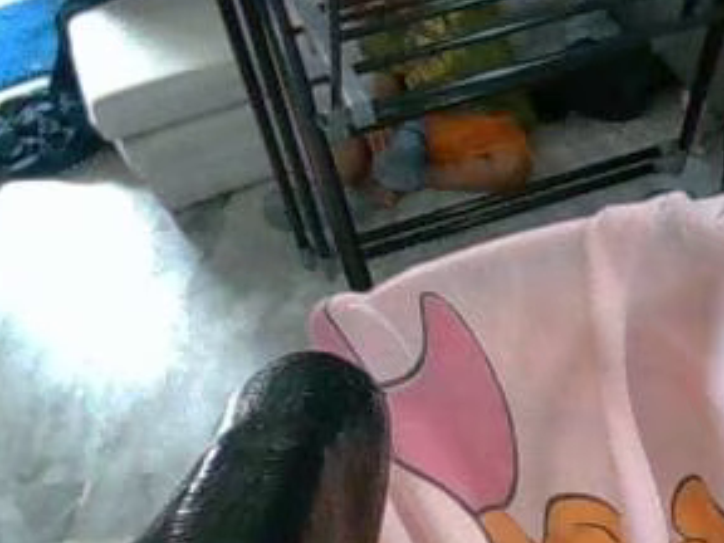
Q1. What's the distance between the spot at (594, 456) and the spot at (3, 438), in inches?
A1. 45.5 in

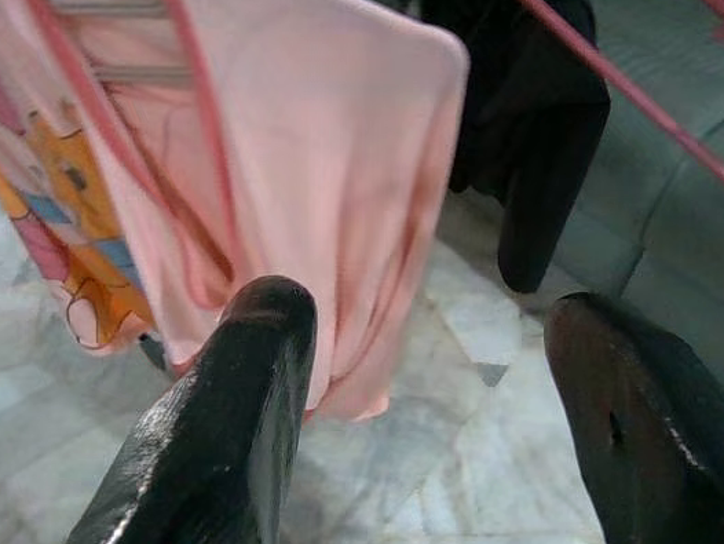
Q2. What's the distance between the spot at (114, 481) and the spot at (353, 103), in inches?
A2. 12.2 in

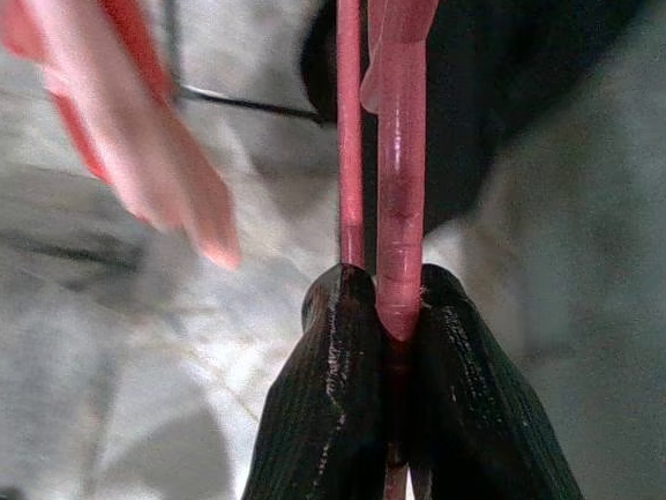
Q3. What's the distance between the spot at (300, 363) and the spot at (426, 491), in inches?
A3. 1.0 in

